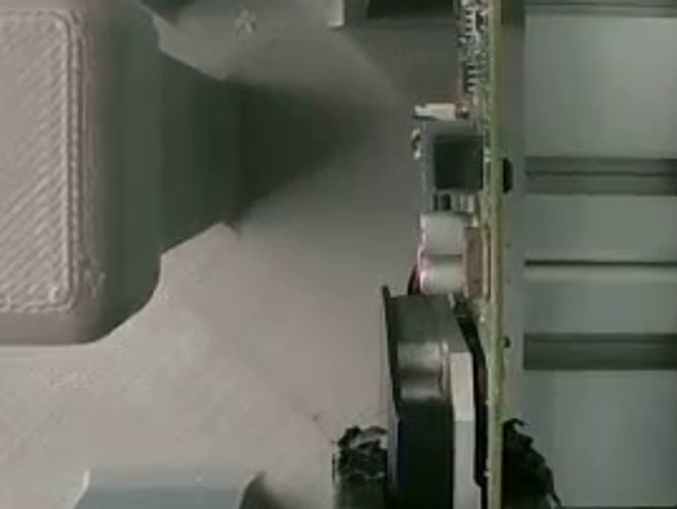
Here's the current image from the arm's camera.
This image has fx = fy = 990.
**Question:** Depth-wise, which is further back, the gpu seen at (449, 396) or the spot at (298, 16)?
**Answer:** the spot at (298, 16)

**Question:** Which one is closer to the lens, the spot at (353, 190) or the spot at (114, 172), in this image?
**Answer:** the spot at (114, 172)

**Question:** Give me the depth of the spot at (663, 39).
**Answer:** 21 cm

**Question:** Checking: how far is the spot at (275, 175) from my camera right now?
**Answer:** 22 cm

